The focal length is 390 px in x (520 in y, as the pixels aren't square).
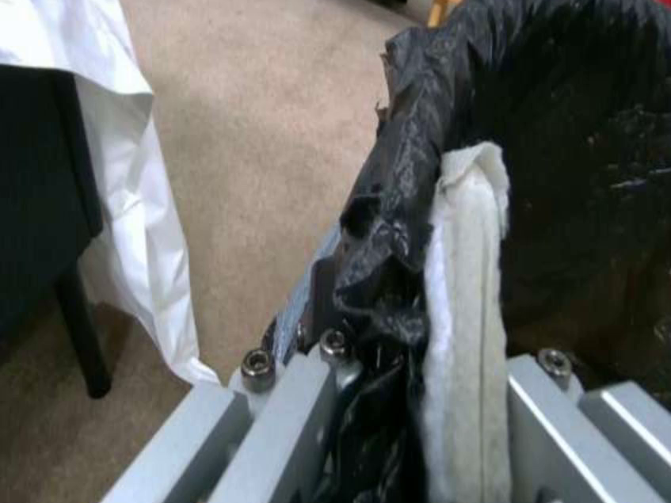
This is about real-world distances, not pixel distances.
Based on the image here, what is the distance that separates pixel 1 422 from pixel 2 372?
0.053 meters

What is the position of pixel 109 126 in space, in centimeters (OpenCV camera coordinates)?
(-20.1, -8.4, 35.0)

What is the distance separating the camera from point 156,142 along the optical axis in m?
0.410

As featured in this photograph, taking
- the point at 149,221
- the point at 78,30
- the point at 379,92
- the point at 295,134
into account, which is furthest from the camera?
the point at 379,92

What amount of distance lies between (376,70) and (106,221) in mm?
966

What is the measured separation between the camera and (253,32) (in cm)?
117.8

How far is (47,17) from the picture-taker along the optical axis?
0.218 m

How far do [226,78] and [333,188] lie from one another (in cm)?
39.3

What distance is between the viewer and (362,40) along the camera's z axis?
131.2 cm

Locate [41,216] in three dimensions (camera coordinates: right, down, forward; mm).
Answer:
(-236, -21, 315)

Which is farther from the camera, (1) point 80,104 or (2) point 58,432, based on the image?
(2) point 58,432

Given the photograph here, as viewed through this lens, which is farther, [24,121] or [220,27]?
[220,27]

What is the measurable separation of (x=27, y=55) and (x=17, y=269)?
16.7cm

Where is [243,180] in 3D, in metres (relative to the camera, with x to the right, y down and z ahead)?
(-0.181, -0.106, 0.778)

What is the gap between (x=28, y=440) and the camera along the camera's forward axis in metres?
0.444

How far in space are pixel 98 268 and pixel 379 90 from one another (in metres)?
0.864

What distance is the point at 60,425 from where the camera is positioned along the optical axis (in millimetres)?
459

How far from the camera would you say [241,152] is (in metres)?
0.827

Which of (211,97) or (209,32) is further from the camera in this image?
(209,32)

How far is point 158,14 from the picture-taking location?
1.120 metres

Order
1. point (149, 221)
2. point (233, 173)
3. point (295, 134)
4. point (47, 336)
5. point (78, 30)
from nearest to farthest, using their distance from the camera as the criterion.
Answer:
1. point (78, 30)
2. point (149, 221)
3. point (47, 336)
4. point (233, 173)
5. point (295, 134)

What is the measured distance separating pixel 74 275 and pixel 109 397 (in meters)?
0.157

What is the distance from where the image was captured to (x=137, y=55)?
0.969 m
